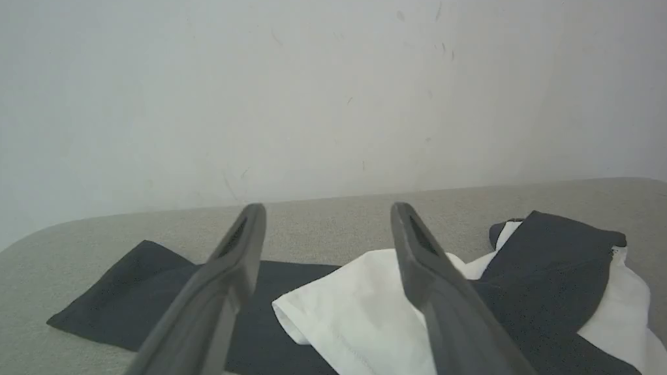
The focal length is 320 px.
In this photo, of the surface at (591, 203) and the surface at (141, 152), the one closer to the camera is the surface at (591, 203).
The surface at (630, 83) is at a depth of 0.596 metres.
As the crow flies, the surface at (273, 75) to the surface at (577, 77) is 0.573 metres.
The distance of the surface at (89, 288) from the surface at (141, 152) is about 0.306 metres.
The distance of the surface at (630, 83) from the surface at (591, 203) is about 0.346 metres.
